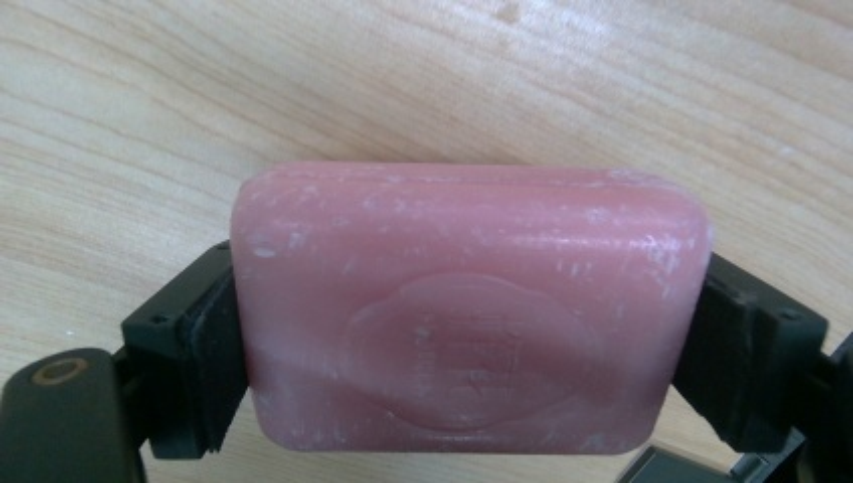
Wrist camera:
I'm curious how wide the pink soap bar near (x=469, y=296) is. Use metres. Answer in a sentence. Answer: A gripper closing on the pink soap bar near (x=469, y=296) needs an opening of about 0.049 m.
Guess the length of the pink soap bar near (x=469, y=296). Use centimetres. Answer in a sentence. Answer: In real life, the pink soap bar near (x=469, y=296) is about 7.2 cm long.
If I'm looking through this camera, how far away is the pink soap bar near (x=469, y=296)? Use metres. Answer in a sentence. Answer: Seen from the camera, the pink soap bar near (x=469, y=296) lies at a depth of 0.065 m.
